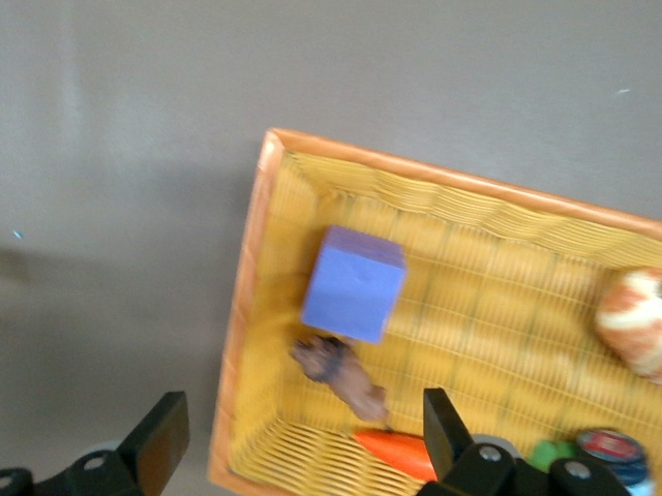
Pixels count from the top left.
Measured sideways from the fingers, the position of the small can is 229mm right.
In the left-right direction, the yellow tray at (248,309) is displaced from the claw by 49mm left.
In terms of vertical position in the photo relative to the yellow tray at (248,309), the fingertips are further down.
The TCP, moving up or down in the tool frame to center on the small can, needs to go 115mm down.
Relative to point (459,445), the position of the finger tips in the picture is higher.
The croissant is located 254mm from the end effector's fingertips.
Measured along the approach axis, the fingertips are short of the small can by 134mm.
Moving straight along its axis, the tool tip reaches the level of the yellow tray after 127mm.
